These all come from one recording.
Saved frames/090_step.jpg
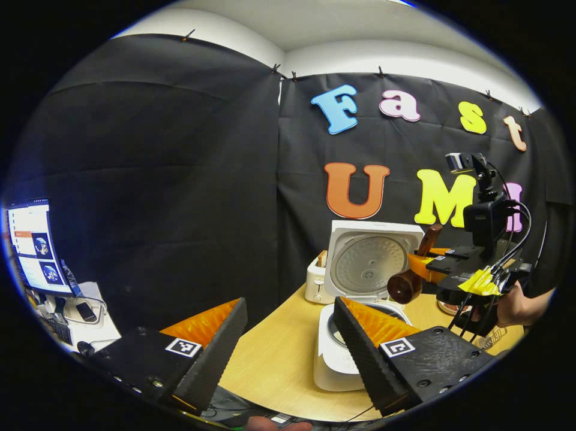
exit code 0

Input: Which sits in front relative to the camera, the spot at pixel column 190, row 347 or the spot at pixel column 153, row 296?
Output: The spot at pixel column 190, row 347
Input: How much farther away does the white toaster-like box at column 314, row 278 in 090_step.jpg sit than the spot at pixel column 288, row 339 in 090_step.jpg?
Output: 0.197m
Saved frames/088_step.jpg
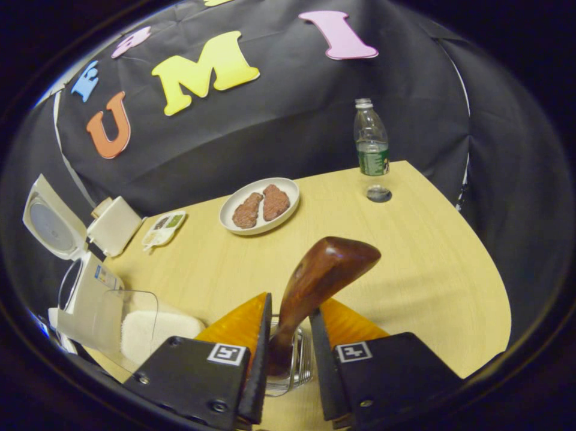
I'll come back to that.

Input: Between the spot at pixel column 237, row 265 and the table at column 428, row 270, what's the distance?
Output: 0.313m
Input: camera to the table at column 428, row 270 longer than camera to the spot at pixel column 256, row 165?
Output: No
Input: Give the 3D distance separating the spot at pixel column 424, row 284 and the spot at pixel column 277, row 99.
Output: 0.604m
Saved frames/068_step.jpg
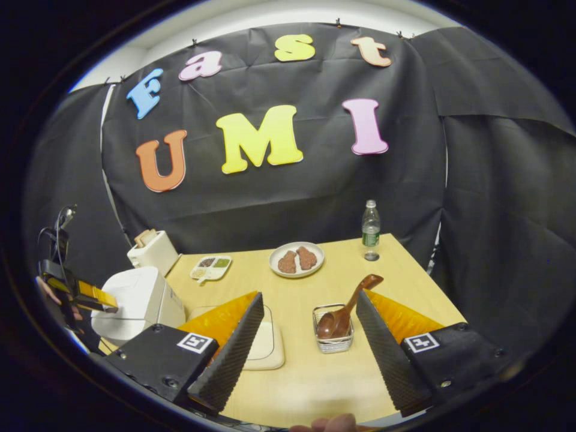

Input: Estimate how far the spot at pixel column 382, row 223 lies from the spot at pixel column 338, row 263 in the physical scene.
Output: 0.396m
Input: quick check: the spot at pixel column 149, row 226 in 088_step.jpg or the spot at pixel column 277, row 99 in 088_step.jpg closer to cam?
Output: The spot at pixel column 277, row 99 in 088_step.jpg
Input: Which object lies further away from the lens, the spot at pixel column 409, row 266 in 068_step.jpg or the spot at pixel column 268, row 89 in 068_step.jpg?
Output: The spot at pixel column 268, row 89 in 068_step.jpg
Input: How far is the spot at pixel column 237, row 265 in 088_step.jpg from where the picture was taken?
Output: 0.330m
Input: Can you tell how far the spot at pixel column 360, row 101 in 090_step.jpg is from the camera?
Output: 0.794m
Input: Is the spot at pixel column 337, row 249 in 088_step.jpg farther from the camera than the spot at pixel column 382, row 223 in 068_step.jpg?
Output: No
